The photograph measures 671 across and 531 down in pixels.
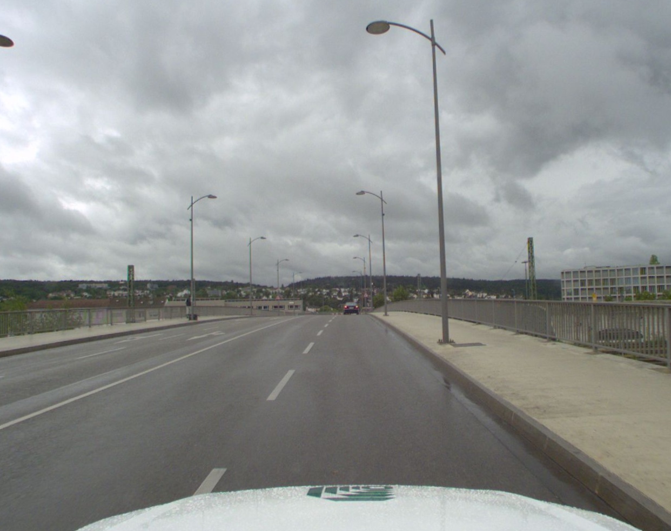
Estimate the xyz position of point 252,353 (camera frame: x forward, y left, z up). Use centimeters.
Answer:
(1210, 191, -203)

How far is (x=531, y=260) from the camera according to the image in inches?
1921

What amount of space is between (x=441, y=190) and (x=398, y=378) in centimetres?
743

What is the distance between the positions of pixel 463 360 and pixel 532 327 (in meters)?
6.22

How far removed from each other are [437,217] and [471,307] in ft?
26.5

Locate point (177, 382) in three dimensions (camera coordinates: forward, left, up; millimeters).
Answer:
(7671, 2312, -1693)

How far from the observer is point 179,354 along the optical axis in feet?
40.3

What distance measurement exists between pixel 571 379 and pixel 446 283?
7.85 m

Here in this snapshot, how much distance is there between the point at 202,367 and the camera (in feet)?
31.1

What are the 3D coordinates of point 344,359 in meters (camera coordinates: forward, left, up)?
(10.39, -0.20, -1.87)

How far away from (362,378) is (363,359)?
2.75 m

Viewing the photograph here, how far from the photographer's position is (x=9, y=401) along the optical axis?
20.7 ft

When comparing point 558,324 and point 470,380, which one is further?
point 558,324

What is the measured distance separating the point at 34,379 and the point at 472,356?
731 centimetres

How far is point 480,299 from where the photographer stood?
19522 mm

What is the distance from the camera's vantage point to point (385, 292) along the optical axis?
118ft

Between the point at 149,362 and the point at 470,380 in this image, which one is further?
the point at 149,362

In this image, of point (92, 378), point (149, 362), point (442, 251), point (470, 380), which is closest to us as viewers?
point (470, 380)

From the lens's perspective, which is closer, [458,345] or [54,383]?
[54,383]

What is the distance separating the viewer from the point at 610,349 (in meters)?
9.13

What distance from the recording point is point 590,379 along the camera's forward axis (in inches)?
238

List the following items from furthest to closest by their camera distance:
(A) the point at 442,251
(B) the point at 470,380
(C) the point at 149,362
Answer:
(A) the point at 442,251 → (C) the point at 149,362 → (B) the point at 470,380

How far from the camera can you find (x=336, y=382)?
292 inches
